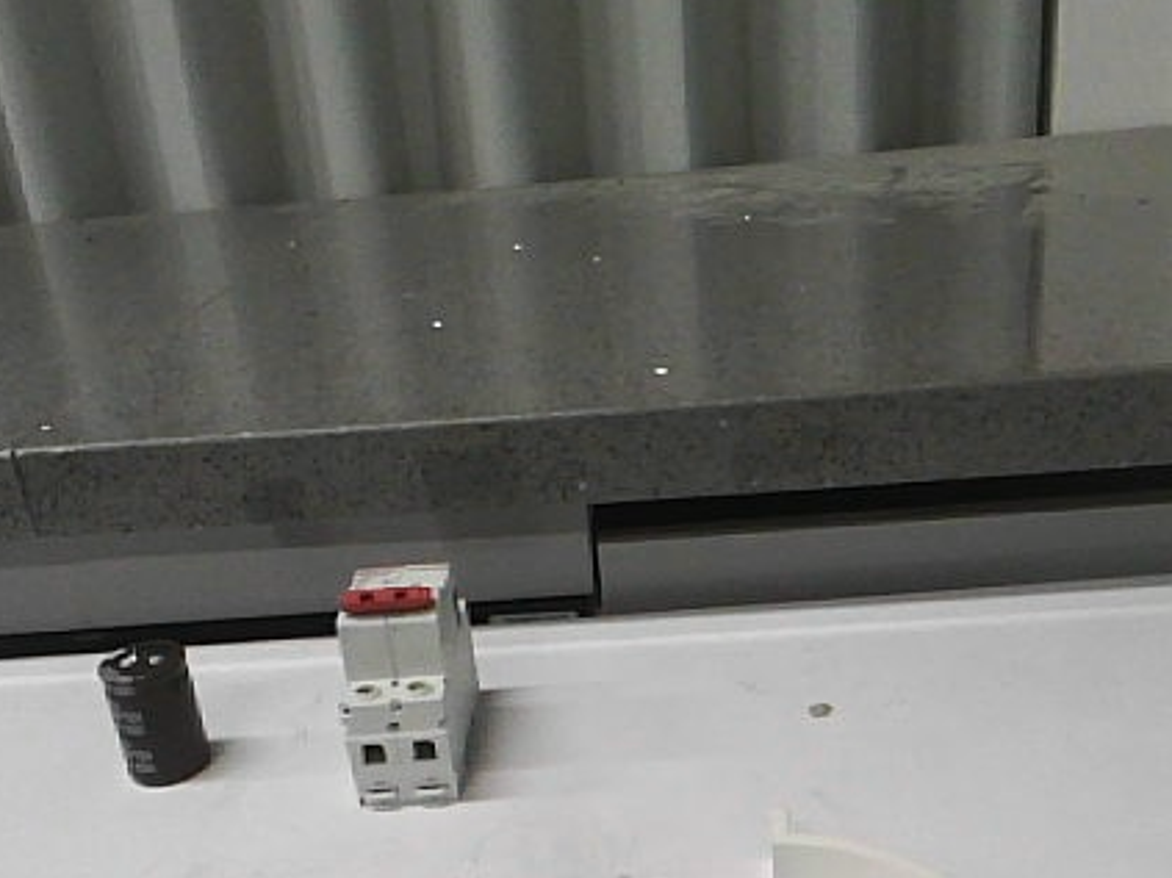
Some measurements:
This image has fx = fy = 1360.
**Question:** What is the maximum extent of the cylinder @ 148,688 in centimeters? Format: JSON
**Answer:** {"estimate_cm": 5}

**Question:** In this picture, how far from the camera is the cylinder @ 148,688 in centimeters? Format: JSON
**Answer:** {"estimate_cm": 49}

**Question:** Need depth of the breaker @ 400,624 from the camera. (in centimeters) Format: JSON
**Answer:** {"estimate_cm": 46}

